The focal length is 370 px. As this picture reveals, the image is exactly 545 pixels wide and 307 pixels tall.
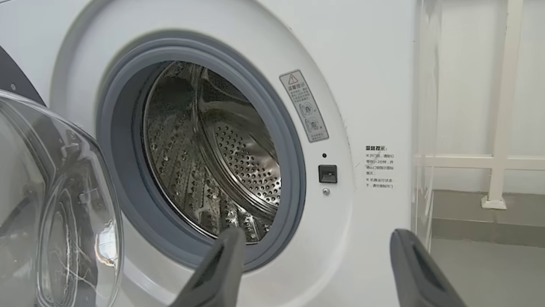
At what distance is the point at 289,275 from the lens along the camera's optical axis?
49.3 cm

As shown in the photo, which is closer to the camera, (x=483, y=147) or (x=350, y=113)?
(x=350, y=113)

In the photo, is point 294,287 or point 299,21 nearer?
point 299,21

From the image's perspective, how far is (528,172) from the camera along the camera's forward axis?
1235 mm

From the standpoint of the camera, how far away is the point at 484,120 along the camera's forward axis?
1276 millimetres

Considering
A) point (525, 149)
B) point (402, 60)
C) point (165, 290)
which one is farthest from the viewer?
point (525, 149)

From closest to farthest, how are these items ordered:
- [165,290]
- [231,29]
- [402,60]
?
[402,60] → [231,29] → [165,290]

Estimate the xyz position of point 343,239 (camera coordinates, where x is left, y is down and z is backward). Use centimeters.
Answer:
(-8.4, 10.3, -43.2)

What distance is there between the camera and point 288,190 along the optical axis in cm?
45.4

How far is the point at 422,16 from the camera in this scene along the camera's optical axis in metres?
0.366

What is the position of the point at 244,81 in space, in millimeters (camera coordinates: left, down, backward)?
(32, -82, -446)

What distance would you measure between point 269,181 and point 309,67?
0.399m

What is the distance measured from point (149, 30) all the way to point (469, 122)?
3.866 ft

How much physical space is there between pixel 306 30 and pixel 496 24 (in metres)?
1.118

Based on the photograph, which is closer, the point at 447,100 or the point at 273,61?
the point at 273,61

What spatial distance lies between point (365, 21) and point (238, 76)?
0.158 m

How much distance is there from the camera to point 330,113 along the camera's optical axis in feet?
1.342

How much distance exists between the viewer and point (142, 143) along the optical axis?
2.068 ft

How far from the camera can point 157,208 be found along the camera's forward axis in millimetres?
630

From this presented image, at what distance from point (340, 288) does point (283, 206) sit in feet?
0.415

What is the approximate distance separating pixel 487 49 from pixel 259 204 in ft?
3.244

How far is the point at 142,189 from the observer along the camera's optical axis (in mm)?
624

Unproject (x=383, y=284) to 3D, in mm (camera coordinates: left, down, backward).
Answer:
(-130, 154, -413)
